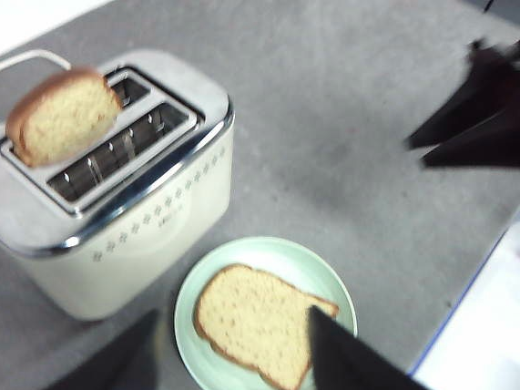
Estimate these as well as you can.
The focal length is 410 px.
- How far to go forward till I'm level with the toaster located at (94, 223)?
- 20.6 cm along the approach axis.
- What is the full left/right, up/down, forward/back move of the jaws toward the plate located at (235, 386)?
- 0.1 cm left, 24.9 cm down and 24.4 cm forward to get there.
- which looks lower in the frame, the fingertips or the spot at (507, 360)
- The spot at (507, 360) is lower in the frame.
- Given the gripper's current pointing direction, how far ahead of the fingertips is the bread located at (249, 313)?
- About 29.4 cm.
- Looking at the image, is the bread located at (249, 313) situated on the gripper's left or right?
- For the bread located at (249, 313), it's right.
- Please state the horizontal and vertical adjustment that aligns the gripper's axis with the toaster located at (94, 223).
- To line the gripper up with the toaster located at (94, 223) in its own frame, it should move 11.5 cm left and 4.9 cm down.
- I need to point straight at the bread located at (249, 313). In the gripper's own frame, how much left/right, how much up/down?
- The alignment correction needed for the bread located at (249, 313) in the gripper frame is 1.5 cm right and 19.2 cm down.
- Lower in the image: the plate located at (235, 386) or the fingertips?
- In the image, the plate located at (235, 386) appears lower than the fingertips.
